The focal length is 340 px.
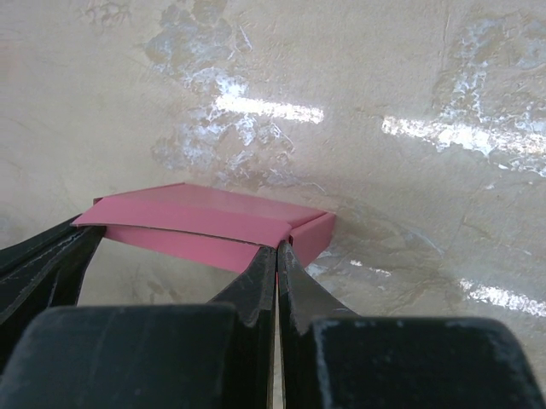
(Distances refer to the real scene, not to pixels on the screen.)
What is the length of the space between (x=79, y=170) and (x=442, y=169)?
0.311 meters

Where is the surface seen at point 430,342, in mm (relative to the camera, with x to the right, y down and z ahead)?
(14, 13, 32)

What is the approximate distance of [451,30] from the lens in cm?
19.2

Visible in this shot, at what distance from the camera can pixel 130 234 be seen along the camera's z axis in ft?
0.640

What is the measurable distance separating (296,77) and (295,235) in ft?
0.401

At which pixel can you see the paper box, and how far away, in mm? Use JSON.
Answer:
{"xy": [205, 216], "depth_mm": 177}

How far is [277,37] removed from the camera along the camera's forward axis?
23.2cm

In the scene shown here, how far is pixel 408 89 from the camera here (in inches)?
8.04

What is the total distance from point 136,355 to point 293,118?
21.8cm

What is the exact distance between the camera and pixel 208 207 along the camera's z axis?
0.186 meters

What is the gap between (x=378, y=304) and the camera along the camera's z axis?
0.733ft

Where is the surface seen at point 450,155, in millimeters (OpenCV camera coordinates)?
(102, -32, 199)

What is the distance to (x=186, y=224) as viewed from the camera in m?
0.176

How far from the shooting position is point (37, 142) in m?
0.336

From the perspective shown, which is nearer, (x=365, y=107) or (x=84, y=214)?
(x=84, y=214)

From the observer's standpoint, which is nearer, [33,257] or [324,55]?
[33,257]

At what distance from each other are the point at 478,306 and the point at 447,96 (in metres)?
0.127

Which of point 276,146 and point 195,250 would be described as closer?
point 195,250
